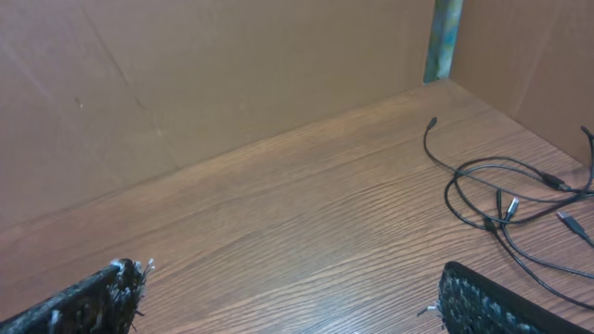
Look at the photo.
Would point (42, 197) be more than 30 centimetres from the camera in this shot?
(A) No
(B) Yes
B

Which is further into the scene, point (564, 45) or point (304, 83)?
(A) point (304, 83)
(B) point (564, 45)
A

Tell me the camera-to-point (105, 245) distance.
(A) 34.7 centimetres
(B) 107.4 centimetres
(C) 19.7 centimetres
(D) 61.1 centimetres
D

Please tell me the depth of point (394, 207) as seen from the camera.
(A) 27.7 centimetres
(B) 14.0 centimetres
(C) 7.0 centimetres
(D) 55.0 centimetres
D

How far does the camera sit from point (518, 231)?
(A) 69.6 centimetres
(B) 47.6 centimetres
B

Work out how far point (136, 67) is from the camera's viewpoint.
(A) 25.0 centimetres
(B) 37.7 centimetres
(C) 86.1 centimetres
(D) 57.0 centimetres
D

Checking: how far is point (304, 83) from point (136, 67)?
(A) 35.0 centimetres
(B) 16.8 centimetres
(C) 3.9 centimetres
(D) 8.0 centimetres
A

